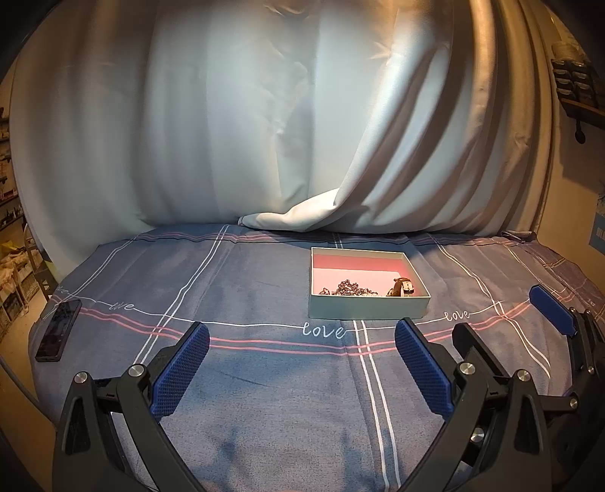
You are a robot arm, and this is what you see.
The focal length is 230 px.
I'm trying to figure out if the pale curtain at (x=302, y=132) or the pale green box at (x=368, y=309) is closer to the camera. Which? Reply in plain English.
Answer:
That would be the pale green box.
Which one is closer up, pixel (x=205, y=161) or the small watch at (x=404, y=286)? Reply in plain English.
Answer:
Going with the small watch at (x=404, y=286).
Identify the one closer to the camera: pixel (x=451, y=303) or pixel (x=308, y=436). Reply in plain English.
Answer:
Pixel (x=308, y=436).
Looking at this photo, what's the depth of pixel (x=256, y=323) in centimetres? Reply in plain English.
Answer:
The camera is 34 centimetres from pixel (x=256, y=323).
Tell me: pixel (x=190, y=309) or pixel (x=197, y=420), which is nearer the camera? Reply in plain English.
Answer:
Should be pixel (x=197, y=420).
